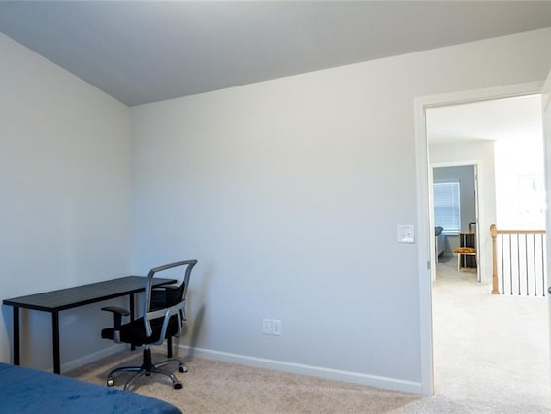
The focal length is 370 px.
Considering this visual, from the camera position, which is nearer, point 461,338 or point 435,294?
point 461,338

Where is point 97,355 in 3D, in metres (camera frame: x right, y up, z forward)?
(-1.56, -1.30, 3.31)

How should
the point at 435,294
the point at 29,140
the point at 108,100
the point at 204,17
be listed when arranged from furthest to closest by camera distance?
the point at 435,294 > the point at 108,100 > the point at 29,140 > the point at 204,17

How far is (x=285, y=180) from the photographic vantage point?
9.63 feet

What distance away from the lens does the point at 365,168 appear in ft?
8.67

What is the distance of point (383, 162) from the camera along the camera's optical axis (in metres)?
2.58

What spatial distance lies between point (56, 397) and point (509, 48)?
2969mm

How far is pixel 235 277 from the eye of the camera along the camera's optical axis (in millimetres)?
3143

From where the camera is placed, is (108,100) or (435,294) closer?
(108,100)

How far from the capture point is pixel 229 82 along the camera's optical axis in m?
3.07

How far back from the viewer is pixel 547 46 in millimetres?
2148

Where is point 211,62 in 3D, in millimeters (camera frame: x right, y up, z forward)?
(-476, 1085, 2813)

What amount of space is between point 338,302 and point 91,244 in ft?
7.15

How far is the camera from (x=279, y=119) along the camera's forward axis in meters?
2.96

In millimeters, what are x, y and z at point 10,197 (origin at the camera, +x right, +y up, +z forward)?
(-1880, 66, 2702)

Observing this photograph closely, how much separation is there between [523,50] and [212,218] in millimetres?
2527

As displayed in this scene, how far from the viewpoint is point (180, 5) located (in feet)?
7.33

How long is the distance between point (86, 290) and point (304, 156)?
201cm

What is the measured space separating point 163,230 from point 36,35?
177cm

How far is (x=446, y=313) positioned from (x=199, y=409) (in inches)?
126

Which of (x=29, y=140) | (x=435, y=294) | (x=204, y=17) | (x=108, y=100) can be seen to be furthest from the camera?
(x=435, y=294)

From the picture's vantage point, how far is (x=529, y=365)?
9.32ft

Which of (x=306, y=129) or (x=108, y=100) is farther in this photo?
(x=108, y=100)
